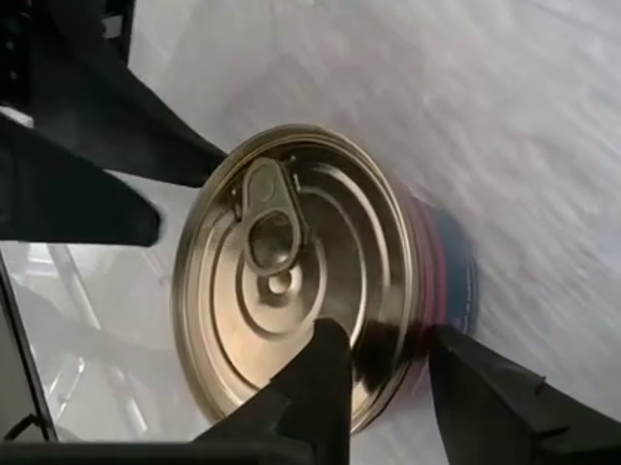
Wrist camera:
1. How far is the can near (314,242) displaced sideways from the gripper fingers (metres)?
0.019 m to the left
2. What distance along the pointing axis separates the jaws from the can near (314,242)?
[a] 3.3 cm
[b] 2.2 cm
[b]
